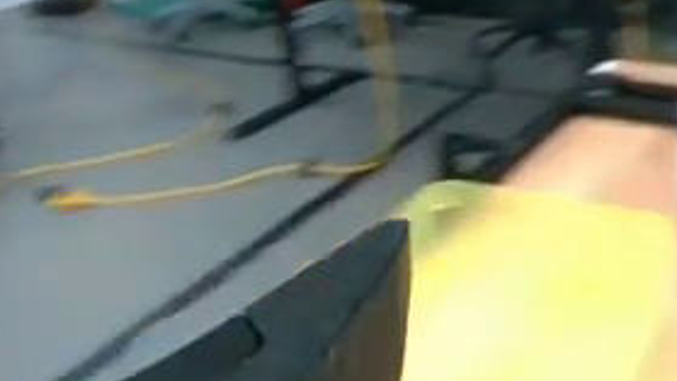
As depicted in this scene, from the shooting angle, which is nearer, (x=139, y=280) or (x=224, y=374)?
(x=224, y=374)

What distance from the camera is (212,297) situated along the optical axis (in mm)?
2267

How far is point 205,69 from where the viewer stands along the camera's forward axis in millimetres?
4119

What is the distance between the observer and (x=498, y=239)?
58.5cm

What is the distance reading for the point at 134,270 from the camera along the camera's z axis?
8.057 feet

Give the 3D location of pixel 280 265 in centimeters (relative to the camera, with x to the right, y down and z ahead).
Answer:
(-15.5, 21.2, 235.4)

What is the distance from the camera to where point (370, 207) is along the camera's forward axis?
2.58m

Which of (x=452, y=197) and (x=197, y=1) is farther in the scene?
(x=197, y=1)

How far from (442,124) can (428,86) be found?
1.563ft

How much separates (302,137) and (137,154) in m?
0.63

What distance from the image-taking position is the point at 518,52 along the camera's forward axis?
3.78 meters

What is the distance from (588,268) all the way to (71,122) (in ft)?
11.13

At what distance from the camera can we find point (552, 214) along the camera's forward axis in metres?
0.54

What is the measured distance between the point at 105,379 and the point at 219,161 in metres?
1.19

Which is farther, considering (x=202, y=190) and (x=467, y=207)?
(x=202, y=190)

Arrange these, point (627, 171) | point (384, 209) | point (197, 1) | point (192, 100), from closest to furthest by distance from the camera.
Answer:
point (627, 171), point (384, 209), point (192, 100), point (197, 1)

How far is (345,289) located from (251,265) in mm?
2318

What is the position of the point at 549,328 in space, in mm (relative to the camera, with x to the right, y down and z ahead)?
(145, 95, 531)

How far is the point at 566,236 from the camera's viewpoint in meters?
0.54

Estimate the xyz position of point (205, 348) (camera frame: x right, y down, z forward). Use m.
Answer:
(-0.011, 0.013, 0.073)

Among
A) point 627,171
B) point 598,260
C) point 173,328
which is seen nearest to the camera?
point 598,260

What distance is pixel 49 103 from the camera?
12.910 feet

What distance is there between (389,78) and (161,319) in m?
1.81
